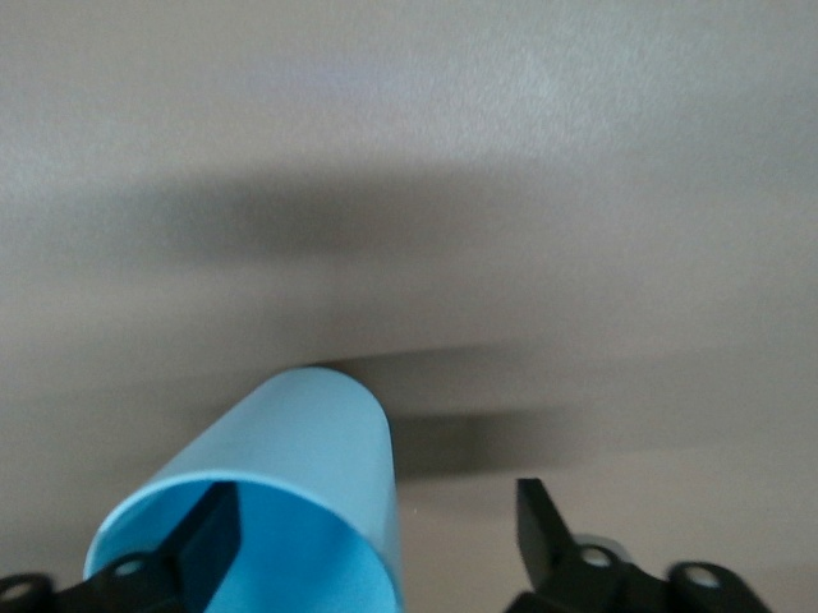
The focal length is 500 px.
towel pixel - No towel in this image
